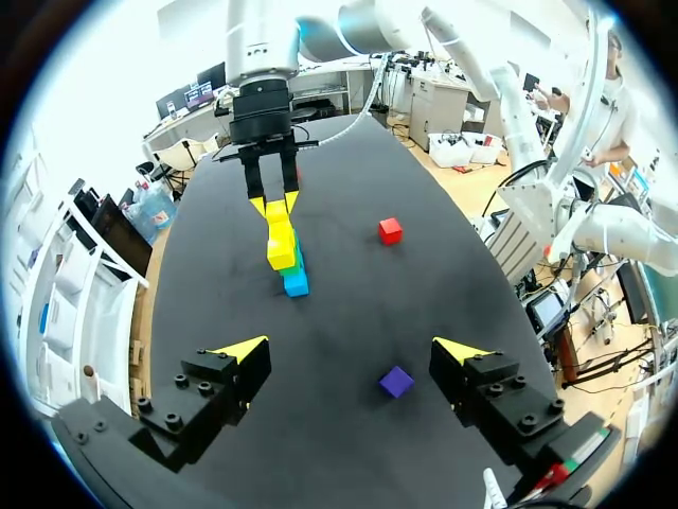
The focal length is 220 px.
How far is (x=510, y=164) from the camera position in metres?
1.944

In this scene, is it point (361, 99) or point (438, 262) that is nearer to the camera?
point (438, 262)

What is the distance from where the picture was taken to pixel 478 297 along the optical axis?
0.318 meters

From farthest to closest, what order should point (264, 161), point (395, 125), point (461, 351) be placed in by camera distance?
point (395, 125)
point (264, 161)
point (461, 351)

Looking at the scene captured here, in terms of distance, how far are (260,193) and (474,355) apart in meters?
0.305

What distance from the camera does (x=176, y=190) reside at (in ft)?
5.978

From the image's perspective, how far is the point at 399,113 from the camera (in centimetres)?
236.6

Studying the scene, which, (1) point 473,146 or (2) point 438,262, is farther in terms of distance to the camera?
(1) point 473,146

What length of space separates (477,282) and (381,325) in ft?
0.595

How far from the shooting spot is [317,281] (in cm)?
35.1

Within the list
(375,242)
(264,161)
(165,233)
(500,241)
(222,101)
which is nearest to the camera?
(222,101)

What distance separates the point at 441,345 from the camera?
0.095 m

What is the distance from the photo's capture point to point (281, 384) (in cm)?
26.1

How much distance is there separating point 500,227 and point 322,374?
69.4 cm

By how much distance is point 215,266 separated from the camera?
1.232 ft

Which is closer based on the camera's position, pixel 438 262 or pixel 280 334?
pixel 280 334

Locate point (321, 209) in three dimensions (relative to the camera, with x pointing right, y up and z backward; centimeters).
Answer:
(-5.7, 10.1, -44.2)

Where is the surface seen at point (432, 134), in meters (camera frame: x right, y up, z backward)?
(0.792, 1.190, -1.776)

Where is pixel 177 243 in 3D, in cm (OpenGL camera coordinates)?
(-41.3, 3.8, -41.8)

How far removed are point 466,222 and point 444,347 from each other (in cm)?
39.2

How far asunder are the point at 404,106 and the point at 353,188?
2536 mm

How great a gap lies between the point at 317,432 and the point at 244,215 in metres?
0.435

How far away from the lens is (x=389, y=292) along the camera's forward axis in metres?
0.334
